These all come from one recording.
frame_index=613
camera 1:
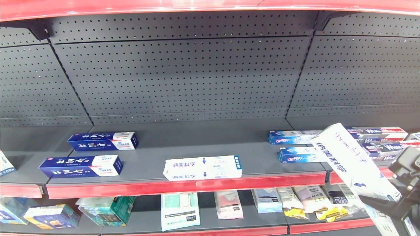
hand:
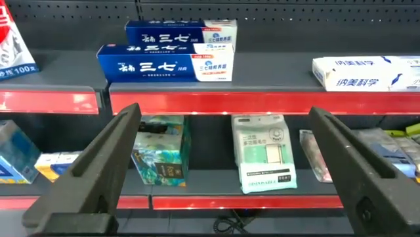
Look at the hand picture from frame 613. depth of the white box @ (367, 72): 355 mm.
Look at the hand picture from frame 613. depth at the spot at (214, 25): 434 mm.
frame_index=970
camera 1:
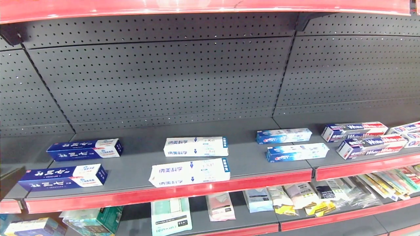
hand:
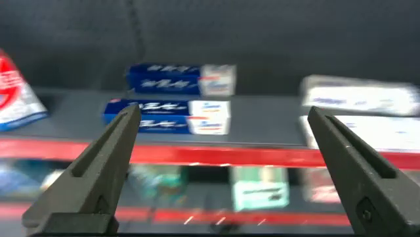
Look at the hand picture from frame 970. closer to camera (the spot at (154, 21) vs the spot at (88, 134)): The spot at (88, 134).
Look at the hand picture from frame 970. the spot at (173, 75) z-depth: 454 mm.
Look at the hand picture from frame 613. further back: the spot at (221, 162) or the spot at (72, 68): The spot at (221, 162).
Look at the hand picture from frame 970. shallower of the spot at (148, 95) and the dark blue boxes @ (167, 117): The dark blue boxes @ (167, 117).
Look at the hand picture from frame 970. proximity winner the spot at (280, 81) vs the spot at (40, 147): The spot at (40, 147).
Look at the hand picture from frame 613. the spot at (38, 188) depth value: 663 mm.
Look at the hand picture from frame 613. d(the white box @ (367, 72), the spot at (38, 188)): 900 mm.
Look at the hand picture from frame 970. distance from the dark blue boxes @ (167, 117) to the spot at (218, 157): 125 mm.
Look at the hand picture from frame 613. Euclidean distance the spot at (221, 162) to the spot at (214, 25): 464 mm.
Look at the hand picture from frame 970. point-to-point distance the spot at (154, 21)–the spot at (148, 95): 209 mm.
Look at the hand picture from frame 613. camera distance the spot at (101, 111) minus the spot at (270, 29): -179 mm.
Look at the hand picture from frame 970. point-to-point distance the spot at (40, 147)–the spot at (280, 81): 536 mm.
